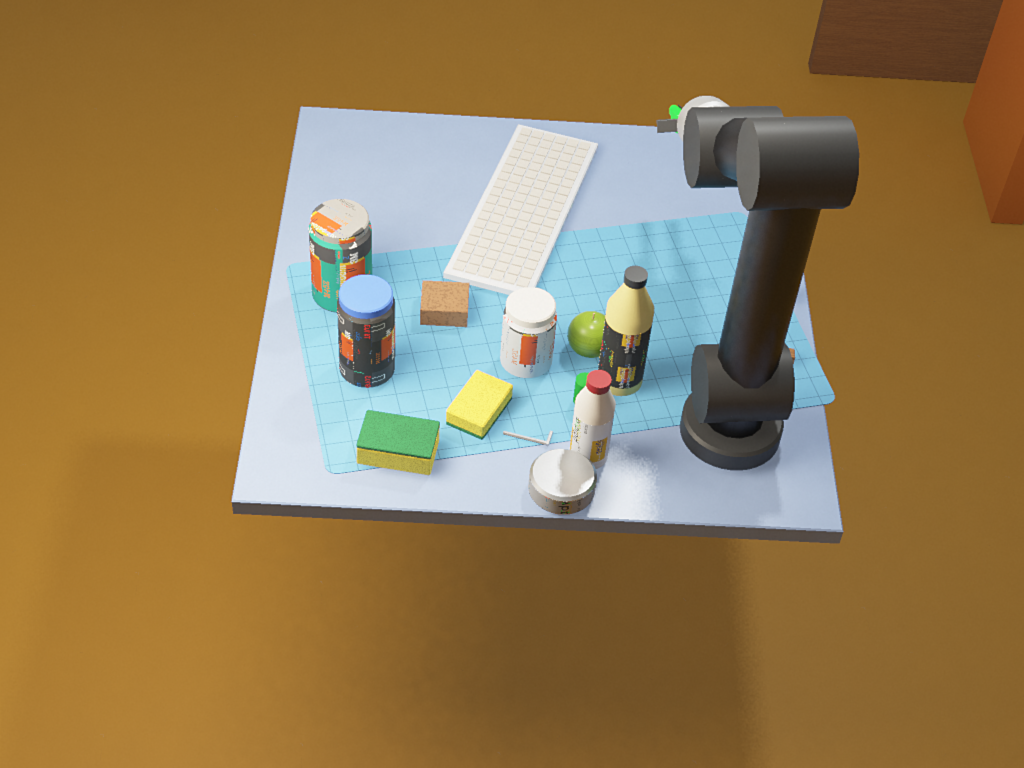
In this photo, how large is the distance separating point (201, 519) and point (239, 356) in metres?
0.408

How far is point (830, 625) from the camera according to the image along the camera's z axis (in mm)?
2807

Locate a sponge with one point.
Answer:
[479, 404]

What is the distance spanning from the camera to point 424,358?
7.090 ft

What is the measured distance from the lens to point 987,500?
118.92 inches

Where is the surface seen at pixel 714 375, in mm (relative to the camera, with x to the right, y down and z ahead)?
(251, -11, 1974)

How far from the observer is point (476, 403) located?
2.073 m

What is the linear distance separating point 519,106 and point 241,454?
1908 mm

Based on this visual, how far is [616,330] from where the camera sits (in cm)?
205.0

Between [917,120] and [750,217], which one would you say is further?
[917,120]

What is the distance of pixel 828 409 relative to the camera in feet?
10.352

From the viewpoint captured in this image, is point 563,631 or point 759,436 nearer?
point 759,436

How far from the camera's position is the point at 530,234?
231.6cm

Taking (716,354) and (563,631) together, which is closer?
(716,354)

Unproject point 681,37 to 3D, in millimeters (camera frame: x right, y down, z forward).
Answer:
(422, -864, 3977)

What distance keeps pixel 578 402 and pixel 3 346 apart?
1.593 metres

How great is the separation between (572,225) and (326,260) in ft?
1.358

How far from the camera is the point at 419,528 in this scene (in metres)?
2.900
